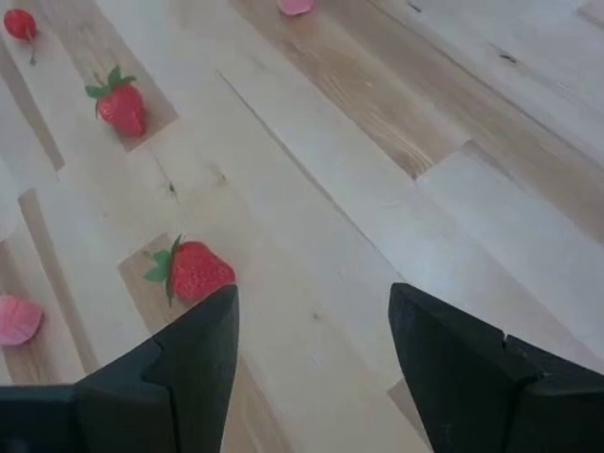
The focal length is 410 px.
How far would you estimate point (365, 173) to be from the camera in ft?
0.82

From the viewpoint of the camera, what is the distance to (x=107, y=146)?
0.965 ft

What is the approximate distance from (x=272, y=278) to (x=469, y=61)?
0.19m

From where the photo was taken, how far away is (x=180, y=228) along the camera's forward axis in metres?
0.26

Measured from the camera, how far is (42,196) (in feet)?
0.94

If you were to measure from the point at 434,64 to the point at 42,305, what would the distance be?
299mm

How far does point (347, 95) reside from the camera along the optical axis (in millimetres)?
276

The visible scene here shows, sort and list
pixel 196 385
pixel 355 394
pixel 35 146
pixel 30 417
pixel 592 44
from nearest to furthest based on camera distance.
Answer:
pixel 30 417 < pixel 196 385 < pixel 355 394 < pixel 592 44 < pixel 35 146

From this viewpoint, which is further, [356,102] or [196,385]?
[356,102]

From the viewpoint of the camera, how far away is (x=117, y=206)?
0.27 m

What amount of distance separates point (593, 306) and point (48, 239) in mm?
323

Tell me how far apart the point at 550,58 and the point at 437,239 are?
14.2 centimetres

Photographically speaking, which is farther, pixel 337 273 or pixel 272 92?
pixel 272 92

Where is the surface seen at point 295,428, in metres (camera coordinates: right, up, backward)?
(-0.004, -0.100, -0.202)

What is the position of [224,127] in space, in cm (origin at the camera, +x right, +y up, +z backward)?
(-5.4, 6.9, -28.3)

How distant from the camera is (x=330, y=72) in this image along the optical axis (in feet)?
0.94

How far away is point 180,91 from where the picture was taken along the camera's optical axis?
0.995ft
